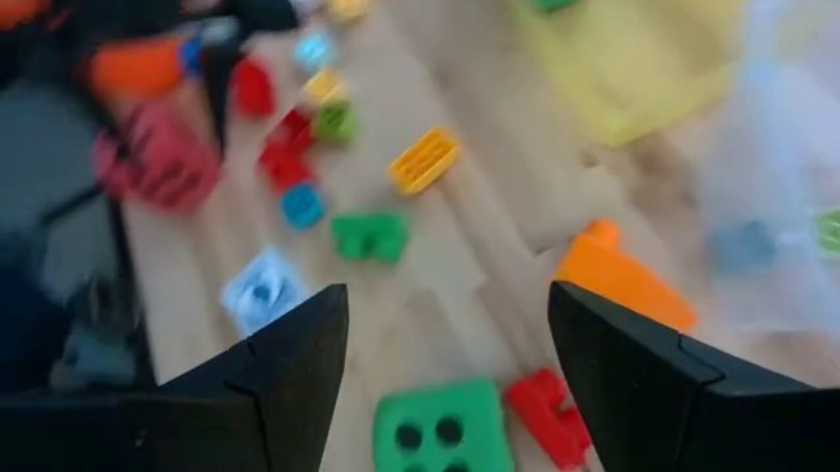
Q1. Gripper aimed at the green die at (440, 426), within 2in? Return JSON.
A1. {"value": false}

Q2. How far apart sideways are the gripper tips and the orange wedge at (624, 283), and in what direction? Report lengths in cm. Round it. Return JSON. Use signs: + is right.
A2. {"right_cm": 13}

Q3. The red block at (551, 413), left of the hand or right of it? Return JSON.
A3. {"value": "right"}

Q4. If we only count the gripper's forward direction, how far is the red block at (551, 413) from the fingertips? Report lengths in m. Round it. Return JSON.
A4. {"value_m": 0.13}

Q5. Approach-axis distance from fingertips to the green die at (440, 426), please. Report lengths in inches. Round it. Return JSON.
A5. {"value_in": 4}

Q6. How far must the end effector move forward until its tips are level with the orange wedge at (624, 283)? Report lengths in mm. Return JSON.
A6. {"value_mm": 170}

